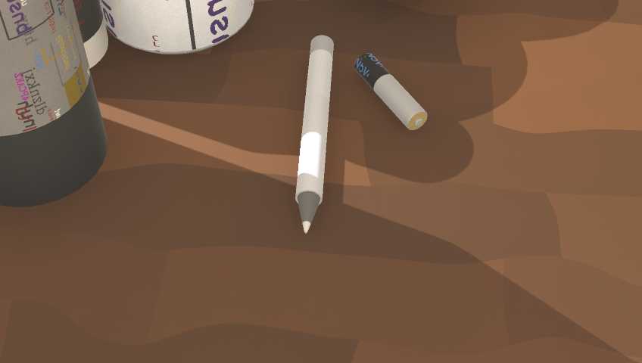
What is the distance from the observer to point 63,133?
339mm

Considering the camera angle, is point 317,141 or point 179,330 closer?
point 179,330

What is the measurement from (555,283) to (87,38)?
0.228 metres

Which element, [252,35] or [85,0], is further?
[252,35]

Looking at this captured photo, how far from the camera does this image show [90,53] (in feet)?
1.337

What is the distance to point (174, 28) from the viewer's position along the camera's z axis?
0.402 meters

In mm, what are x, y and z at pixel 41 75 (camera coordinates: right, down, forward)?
(-99, -38, 316)

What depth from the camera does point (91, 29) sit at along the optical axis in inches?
15.80

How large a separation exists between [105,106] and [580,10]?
233mm

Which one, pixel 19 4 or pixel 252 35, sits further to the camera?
pixel 252 35

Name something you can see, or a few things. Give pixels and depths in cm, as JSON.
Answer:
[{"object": "battery", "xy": [391, 91], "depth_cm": 38.7}]

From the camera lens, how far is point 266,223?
13.82 inches

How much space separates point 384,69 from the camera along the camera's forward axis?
0.397m

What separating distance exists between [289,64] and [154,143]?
0.076m

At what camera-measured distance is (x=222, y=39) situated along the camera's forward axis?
418 millimetres

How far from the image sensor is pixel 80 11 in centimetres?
39.0

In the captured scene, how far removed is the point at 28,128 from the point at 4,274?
5.5 cm

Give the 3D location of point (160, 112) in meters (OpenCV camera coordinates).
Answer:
(-0.071, -0.030, 0.393)
